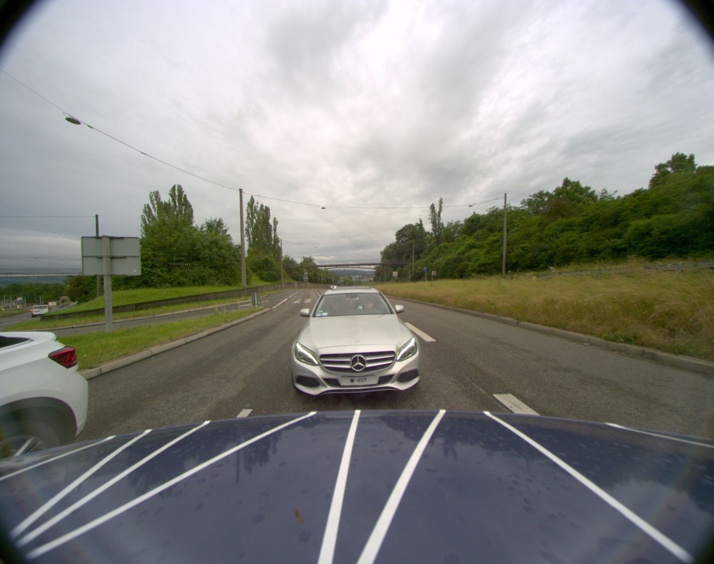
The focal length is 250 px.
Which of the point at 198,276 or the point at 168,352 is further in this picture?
the point at 198,276

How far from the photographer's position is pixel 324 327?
4.14m

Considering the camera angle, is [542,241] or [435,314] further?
[542,241]

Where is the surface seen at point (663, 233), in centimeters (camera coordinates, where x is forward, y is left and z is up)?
(1884, -2292, 385)

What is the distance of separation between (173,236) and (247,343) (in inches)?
1148

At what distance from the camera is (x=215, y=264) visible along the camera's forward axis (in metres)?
29.4

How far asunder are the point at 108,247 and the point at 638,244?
33879 mm

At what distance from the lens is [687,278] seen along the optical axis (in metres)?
6.00

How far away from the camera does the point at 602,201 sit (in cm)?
3240

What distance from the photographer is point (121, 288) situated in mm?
26102

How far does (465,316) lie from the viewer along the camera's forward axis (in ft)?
35.9

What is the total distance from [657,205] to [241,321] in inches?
1358

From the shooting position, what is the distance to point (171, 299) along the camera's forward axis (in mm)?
20059

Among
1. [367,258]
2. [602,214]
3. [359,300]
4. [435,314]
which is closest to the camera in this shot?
[359,300]

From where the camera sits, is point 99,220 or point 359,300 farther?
point 99,220

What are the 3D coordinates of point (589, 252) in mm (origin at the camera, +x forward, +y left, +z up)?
(23535, -21697, 3064)

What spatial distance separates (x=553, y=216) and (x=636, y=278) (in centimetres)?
3274

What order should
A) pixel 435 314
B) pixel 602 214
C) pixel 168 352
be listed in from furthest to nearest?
pixel 602 214 > pixel 435 314 > pixel 168 352

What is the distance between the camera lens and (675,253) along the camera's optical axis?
60.0ft

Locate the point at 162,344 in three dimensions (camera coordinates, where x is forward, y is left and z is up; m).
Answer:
(6.89, 5.40, -1.64)

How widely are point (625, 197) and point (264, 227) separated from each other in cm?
7312

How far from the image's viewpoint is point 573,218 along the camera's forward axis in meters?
28.3

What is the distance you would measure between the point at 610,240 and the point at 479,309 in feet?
74.3
